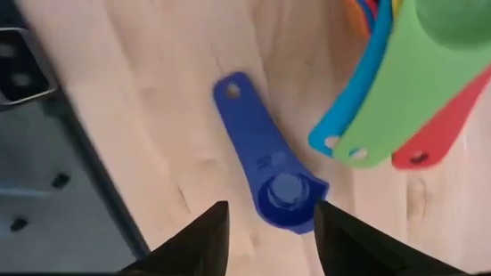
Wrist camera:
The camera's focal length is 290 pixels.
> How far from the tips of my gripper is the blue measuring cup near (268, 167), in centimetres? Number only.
10.1
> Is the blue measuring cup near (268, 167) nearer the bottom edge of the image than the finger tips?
no
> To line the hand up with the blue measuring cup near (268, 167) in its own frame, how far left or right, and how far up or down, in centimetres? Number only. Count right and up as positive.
[0.6, -2.2]
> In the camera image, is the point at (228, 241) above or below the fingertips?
below
